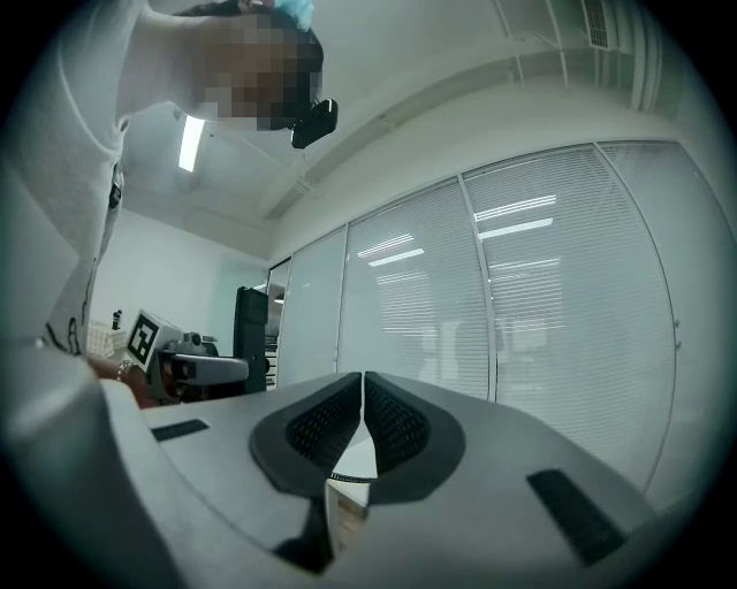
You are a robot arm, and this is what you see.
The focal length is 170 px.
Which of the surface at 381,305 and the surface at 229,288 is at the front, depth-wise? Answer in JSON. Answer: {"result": "surface at 381,305"}
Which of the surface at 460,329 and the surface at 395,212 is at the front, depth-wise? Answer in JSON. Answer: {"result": "surface at 460,329"}
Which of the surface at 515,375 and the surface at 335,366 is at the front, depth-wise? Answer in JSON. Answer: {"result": "surface at 515,375"}
